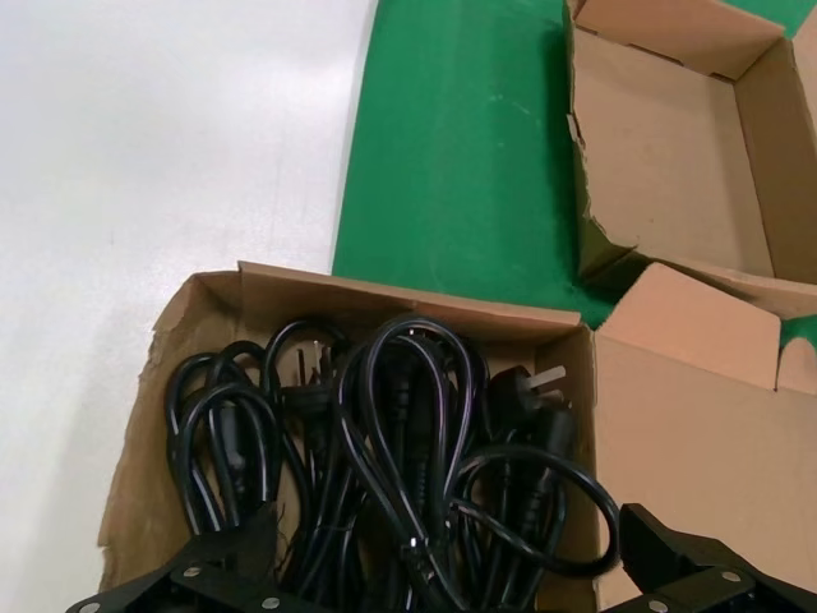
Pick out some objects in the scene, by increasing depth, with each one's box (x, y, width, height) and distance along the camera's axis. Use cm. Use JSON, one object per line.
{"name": "black power cable", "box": [165, 315, 454, 297], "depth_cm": 20.3}
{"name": "brown cardboard box", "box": [100, 263, 499, 349], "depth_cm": 21.1}
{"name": "brown cardboard box", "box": [595, 263, 222, 328], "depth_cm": 29.5}
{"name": "brown cardboard box", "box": [567, 0, 250, 291], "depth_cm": 42.5}

